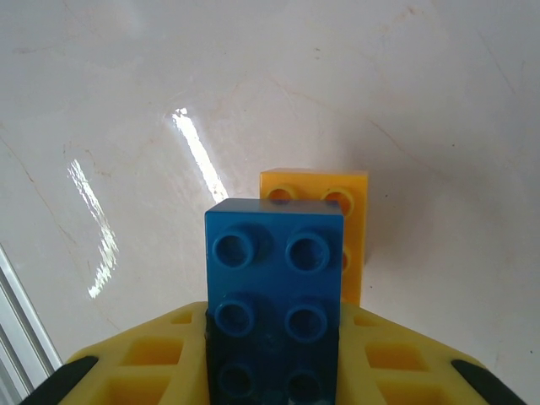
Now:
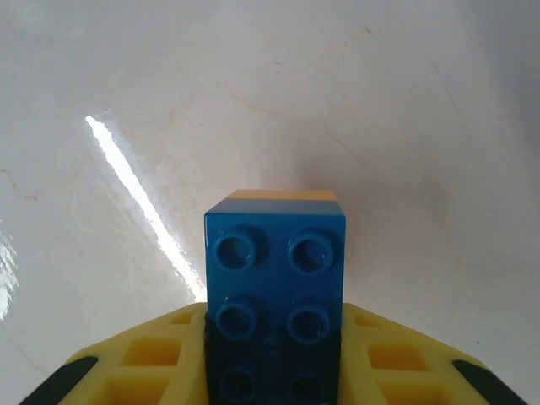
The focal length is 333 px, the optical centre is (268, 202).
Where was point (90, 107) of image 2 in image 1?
[153, 96]
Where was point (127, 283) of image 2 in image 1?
[178, 253]
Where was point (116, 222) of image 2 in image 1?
[171, 198]
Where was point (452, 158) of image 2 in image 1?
[505, 144]
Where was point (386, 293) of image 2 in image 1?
[423, 285]
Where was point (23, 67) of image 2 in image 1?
[103, 63]
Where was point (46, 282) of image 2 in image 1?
[115, 247]
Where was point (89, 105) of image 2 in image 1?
[151, 94]
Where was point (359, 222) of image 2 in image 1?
[395, 209]
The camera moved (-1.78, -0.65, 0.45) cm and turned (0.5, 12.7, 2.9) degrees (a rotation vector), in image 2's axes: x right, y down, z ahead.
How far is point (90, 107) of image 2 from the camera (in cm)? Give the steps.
In image 1: (153, 96)
Lens distortion: small
With the camera's turn undone = (153, 96) rotated by (-0.5, -12.7, -2.9) degrees = (56, 96)
Parallax in x = 56 − 90 = -34 px
Pixels from centre = 56 − 268 = -212 px
Depth = (focal length × move right − pixels from centre × move ahead) / parallax = (333 × (-1.78) − (-212) × 0.45) / (-34) = (-592.74 − (-95.4)) / (-34) = -497.34 / (-34) = 14.6 cm
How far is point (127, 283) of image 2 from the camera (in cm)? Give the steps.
In image 1: (178, 253)
Lens distortion: small
With the camera's turn undone = (178, 253) rotated by (-0.5, -12.7, -2.9) degrees = (95, 268)
Parallax in x = 95 − 127 = -32 px
Pixels from centre = 95 − 268 = -173 px
Depth = (focal length × move right − pixels from centre × move ahead) / parallax = (333 × (-1.78) − (-173) × 0.45) / (-32) = (-592.74 − (-77.85)) / (-32) = -514.89 / (-32) = 16.1 cm
